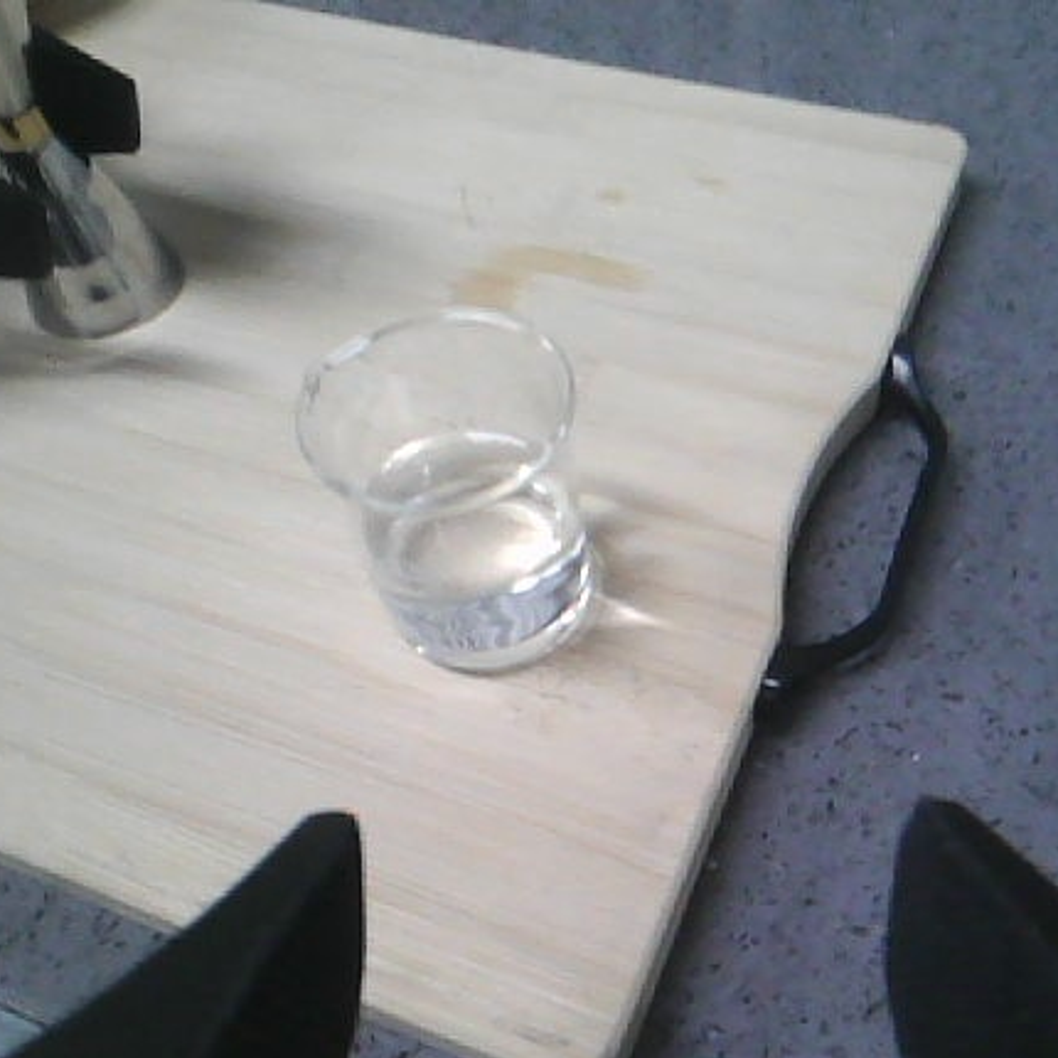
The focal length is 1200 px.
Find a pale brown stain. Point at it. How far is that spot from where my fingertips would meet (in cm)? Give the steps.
Where the fingertips would meet: pixel (650, 892), depth ≈ 11.7 cm
Pale brown stain: pixel (495, 284), depth ≈ 31.8 cm
Forward = object depth − fingertip depth = 31.8 − 11.7 = 20.1 cm
Right of the fingertips ≈ -4.0 cm
Down from the fingertips ≈ -10.6 cm
Total distance = √(forward² + right² + down²) = √(20.1² + (-4.0)² + (-10.6)²) = 23.1 cm
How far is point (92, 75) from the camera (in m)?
0.291
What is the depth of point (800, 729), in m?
0.257
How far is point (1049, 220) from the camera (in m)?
0.347
